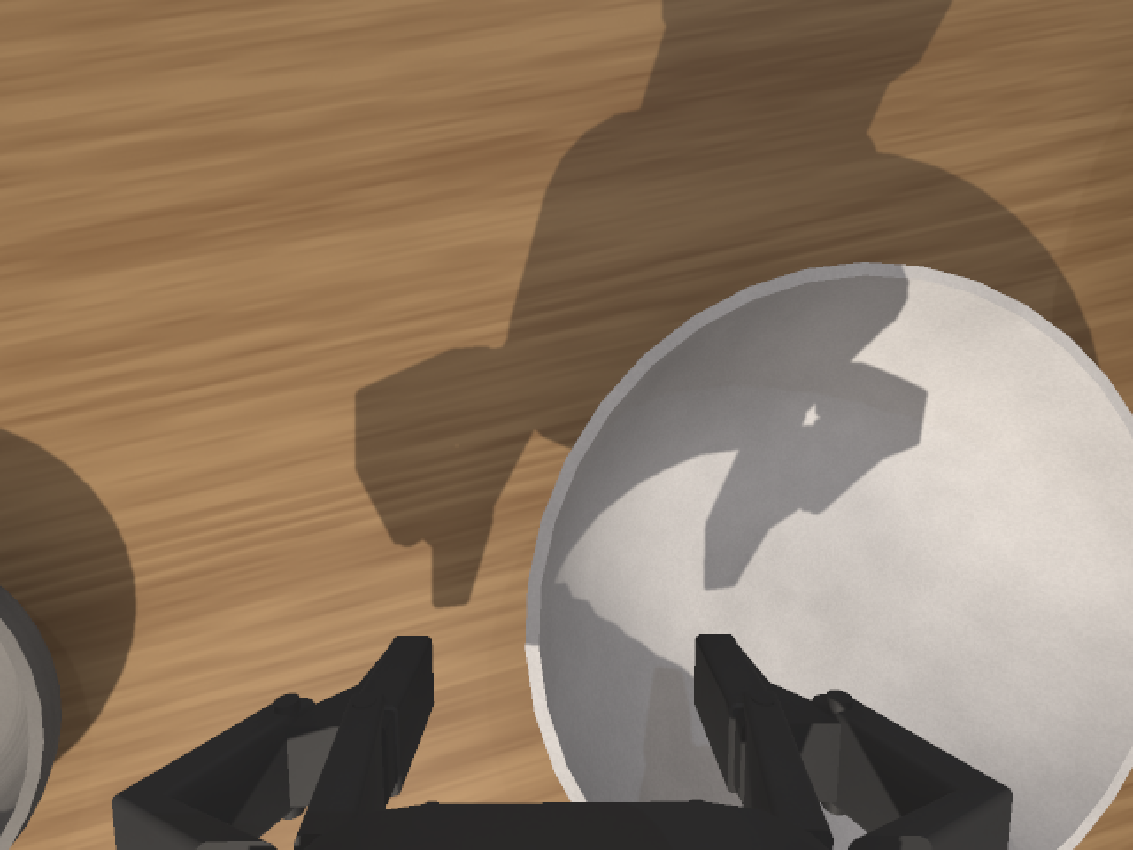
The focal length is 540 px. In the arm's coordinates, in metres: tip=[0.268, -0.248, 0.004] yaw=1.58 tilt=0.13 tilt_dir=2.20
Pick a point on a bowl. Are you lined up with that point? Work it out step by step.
Bowl: at (848, 542)
Going straight down, the gripper lands at: (563, 669)
Gap right in the picture ≈ 0.090 m
Gap up in the picture ≈ 0.024 m
Picture right, in the arm's axes = (cos(yaw), sin(yaw)) = (cos(1.58), sin(1.58)) = (-0.009, 1.000)
Picture up, in the arm's axes = (-sin(yaw), cos(yaw)) = (-1.000, -0.009)
Move = gap right · picture right + gap up · picture up = 0.090 · (-0.009, 1.000) + 0.024 · (-1.000, -0.009) = (-0.025, 0.090) m
Goal = tip + move = (0.268, -0.248) + (-0.025, 0.090) = (0.243, -0.158) m
Length of the move = √((-0.025)² + 0.090²) = 0.093 m
Lined up (within 0.02 m)? 0.093 ≥ 0.02, so no
